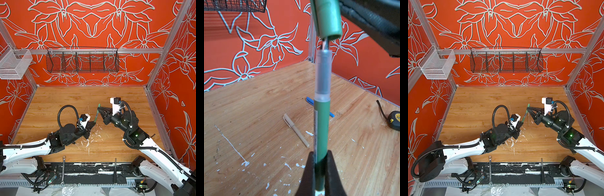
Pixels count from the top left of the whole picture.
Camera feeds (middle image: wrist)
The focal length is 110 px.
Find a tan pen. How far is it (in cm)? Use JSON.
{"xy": [295, 130], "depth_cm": 35.1}
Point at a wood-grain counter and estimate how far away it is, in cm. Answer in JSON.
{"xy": [226, 110], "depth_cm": 38.6}
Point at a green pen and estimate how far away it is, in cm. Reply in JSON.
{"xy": [321, 122], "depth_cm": 7.8}
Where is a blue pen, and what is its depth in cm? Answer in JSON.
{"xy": [310, 100], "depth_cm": 45.5}
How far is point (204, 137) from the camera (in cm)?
30.7
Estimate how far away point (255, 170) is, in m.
0.263
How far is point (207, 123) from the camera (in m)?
0.338
